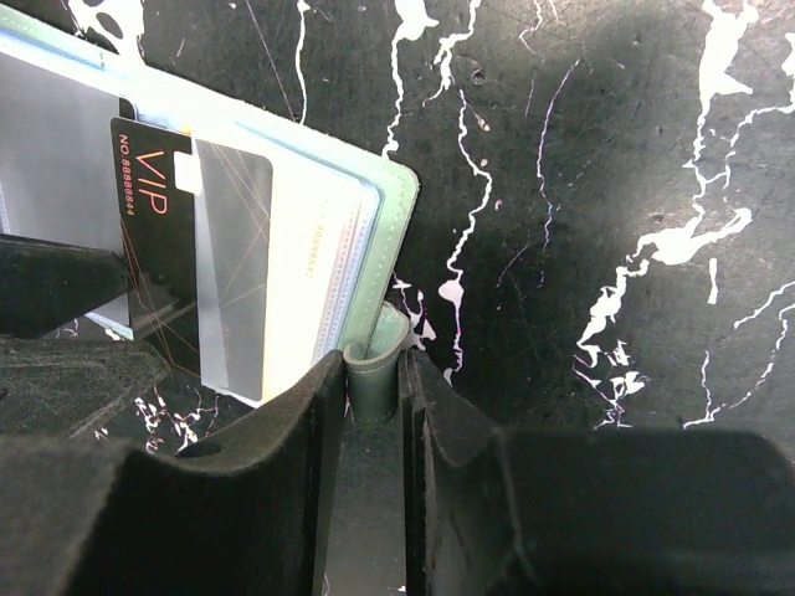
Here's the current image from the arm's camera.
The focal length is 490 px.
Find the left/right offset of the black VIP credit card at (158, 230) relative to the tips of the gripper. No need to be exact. 7 cm left.
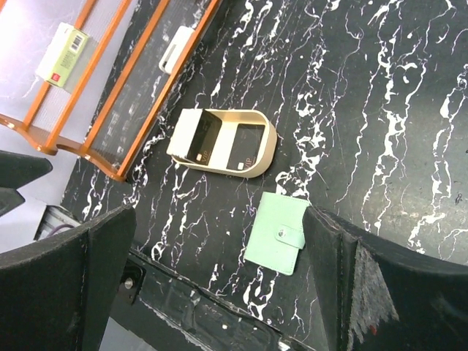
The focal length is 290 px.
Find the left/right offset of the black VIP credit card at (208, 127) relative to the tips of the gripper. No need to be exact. 3 cm left.
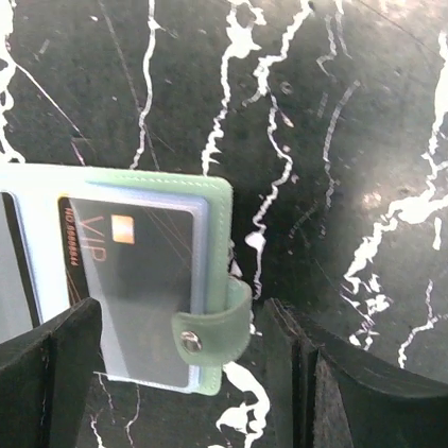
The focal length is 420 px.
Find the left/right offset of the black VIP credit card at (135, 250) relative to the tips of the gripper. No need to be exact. 2 cm left.
